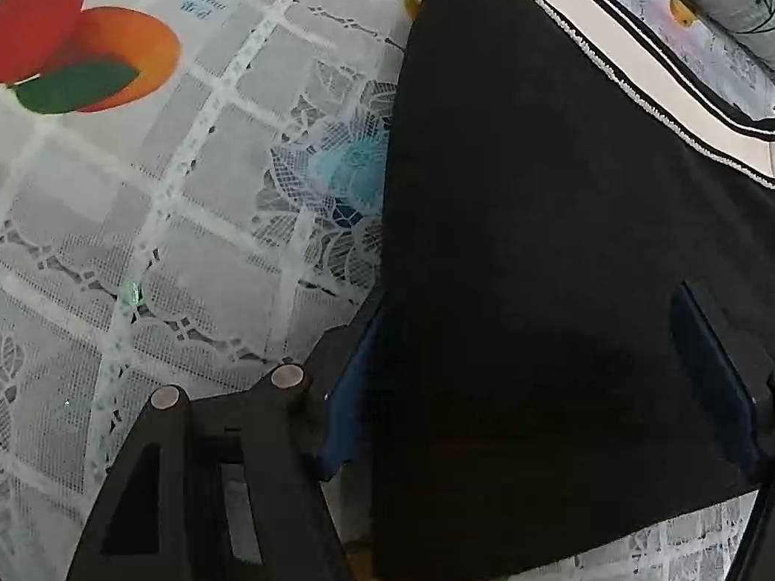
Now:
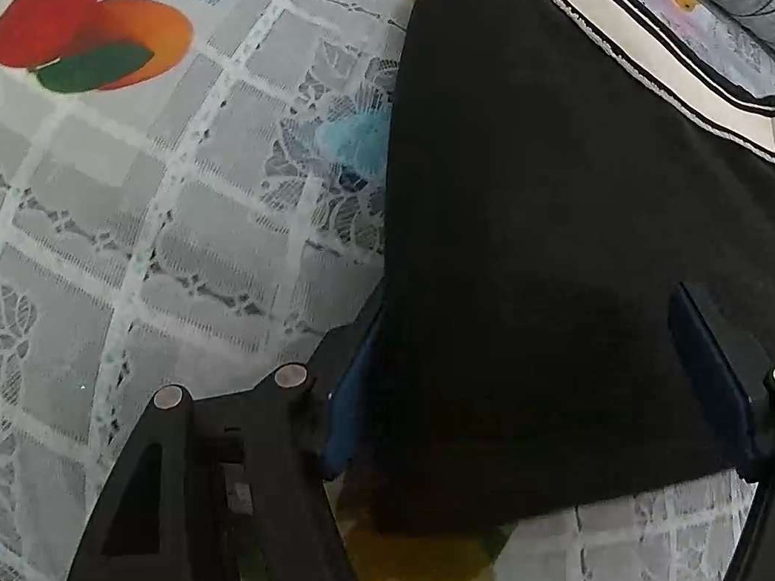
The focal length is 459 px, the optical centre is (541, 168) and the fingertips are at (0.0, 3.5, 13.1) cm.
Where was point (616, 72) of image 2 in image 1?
[617, 96]
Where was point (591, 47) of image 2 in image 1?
[594, 71]
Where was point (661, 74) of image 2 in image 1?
[661, 97]
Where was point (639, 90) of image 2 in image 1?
[641, 114]
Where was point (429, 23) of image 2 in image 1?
[428, 42]
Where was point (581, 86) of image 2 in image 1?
[586, 115]
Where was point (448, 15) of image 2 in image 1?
[449, 34]
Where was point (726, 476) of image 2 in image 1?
[716, 508]
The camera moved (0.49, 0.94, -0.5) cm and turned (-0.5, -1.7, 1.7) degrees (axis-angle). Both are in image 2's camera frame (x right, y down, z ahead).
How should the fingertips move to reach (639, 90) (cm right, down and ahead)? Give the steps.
Same point in image 1: (641, 114)
Lens distortion: too large to triangulate
Depth: about 20.0 cm
Right of the camera: about 4.4 cm
Down from the camera: about -3.5 cm
Offset = (right, down, depth) - fingertips = (4.4, -3.5, 20.0) - (0.0, 3.5, 13.1) = (4.4, -7.0, 6.9) cm
Would the fingertips close on that exact spot? no
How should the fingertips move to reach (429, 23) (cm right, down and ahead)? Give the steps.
Same point in image 1: (428, 42)
Lens distortion: too large to triangulate
Depth: about 14.3 cm
Right of the camera: about -3.7 cm
Down from the camera: about -4.8 cm
Offset = (right, down, depth) - fingertips = (-3.7, -4.8, 14.3) - (0.0, 3.5, 13.1) = (-3.7, -8.3, 1.2) cm
Would the fingertips close on that exact spot? no
